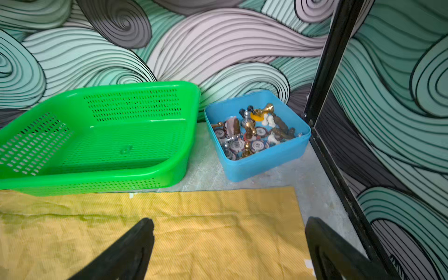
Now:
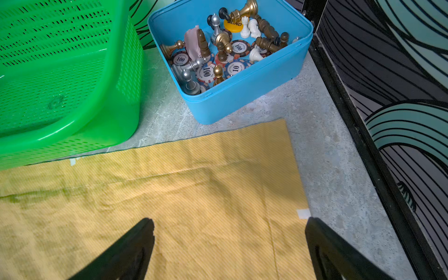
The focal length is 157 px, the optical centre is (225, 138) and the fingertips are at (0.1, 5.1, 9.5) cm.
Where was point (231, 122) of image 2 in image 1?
[253, 183]
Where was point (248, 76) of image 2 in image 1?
[269, 153]
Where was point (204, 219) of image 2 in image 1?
[229, 257]
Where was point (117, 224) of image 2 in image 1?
[159, 251]
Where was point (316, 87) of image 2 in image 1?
[315, 166]
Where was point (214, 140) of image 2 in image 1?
[240, 194]
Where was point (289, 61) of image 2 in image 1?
[297, 146]
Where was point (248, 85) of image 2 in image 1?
[268, 159]
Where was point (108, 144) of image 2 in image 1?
[161, 185]
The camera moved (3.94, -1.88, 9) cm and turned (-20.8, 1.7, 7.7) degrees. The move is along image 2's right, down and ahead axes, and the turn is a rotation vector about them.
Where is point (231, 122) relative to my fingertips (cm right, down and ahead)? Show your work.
In image 1: (253, 183)
Lens distortion: small
With the camera's turn undone = (253, 183) rotated by (20.8, -1.7, -7.7) degrees = (249, 121)
Shift in x = 249 - 231 = 18 px
Pixels from centre = 249 - 225 = 24 px
Depth = (focal length * move right - pixels from centre * move ahead) / shift = (157 * 3.94 - 24 * 9) / 18 = (618.58 - 216) / 18 = 402.58 / 18 = 22.4 cm
Right of the camera: about 0.9 cm
Down from the camera: about -2.1 cm
From the fingertips = (right, down, depth) - fingertips = (0.9, -2.1, 22.4) - (0.1, 5.1, 9.5) = (0.8, -7.2, 12.9) cm
If I closed now, would that point be between the fingertips? no
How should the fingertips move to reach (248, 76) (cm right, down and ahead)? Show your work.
In image 1: (269, 153)
Lens distortion: small
With the camera's turn undone = (269, 153) rotated by (20.8, -1.7, -7.7) degrees = (263, 89)
Shift in x = 263 - 248 = 15 px
Pixels from centre = 263 - 225 = 38 px
Depth = (focal length * move right - pixels from centre * move ahead) / shift = (157 * 3.94 - 38 * 9) / 15 = (618.58 - 342) / 15 = 276.58 / 15 = 18.4 cm
Right of the camera: about 2.8 cm
Down from the camera: about -6.8 cm
From the fingertips = (right, down, depth) - fingertips = (2.8, -6.8, 18.4) - (0.1, 5.1, 9.5) = (2.7, -11.9, 8.9) cm
If I closed now, would that point be between the fingertips? no
